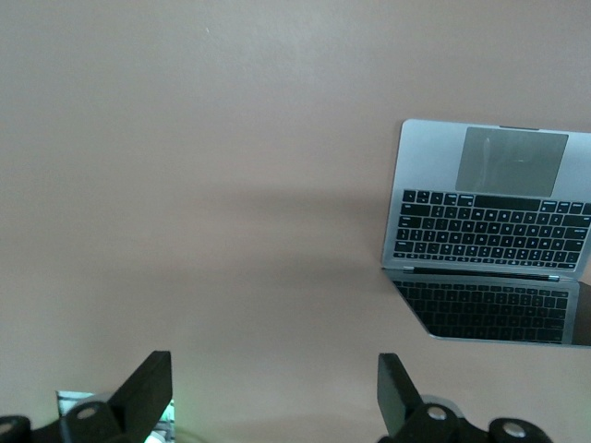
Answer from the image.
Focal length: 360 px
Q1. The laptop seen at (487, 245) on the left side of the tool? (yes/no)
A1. No

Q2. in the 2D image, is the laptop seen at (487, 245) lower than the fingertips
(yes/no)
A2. No.

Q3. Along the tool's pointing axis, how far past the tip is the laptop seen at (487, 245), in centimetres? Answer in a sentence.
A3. For the fingertips to be even with the laptop seen at (487, 245), the arm must advance 34.7 centimetres.

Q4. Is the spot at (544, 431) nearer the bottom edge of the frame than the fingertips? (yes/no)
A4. Yes.

